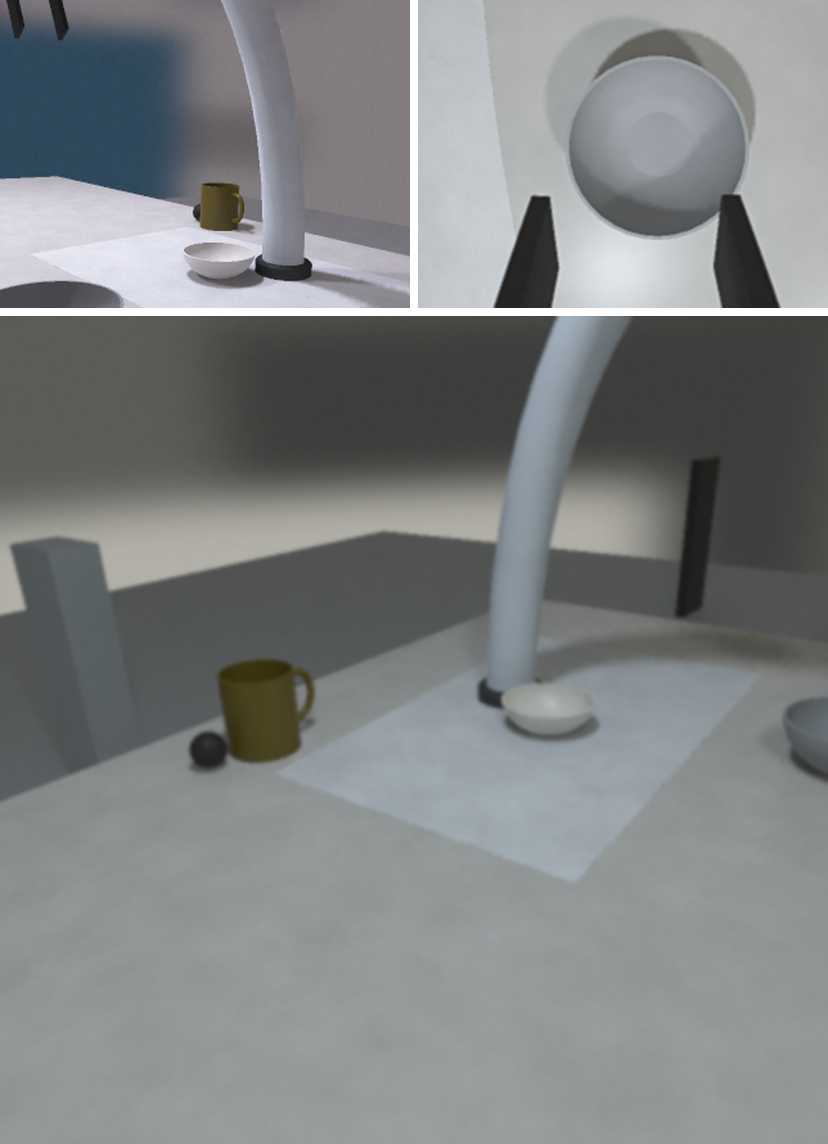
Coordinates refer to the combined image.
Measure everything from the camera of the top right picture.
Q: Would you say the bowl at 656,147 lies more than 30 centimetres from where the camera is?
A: Yes
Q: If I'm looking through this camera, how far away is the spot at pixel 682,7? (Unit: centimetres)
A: 38.3 centimetres
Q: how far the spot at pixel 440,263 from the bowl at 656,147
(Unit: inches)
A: 10.1 inches
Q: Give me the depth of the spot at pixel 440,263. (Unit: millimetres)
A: 439 millimetres
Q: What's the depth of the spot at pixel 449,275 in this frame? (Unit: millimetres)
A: 439 millimetres
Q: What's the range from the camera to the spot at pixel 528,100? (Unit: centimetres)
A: 41.0 centimetres
